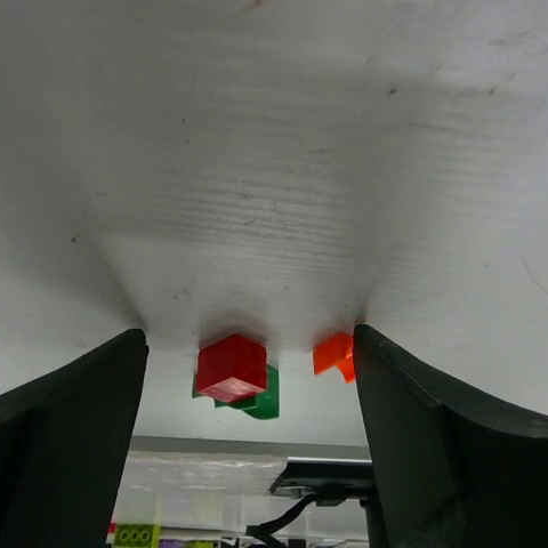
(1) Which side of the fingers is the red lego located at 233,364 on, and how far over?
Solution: left: 0.5 cm
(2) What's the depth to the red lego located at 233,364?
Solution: 15.3 cm
